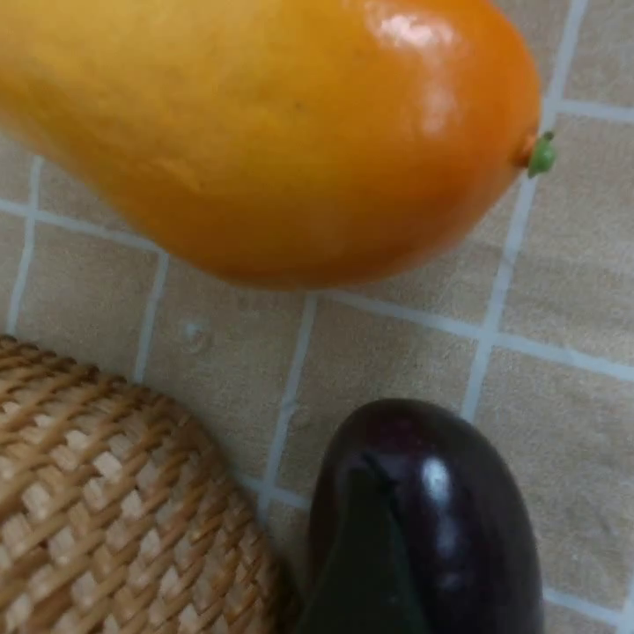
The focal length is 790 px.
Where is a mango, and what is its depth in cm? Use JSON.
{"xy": [250, 133], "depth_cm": 12.4}
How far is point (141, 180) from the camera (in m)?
0.137
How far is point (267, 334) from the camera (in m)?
0.183
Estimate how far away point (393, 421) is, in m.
0.141
